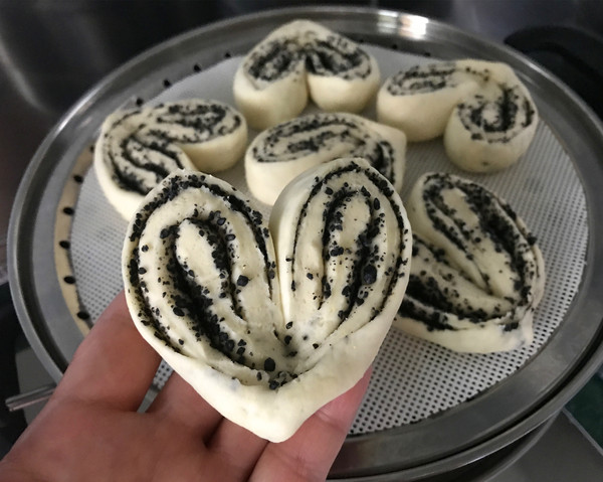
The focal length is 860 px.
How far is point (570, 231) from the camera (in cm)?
37.1
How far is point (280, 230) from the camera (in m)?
0.29
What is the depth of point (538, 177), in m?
0.39
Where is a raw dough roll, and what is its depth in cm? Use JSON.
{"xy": [267, 294], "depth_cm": 28.1}
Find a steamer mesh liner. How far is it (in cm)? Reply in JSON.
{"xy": [400, 355], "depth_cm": 34.4}
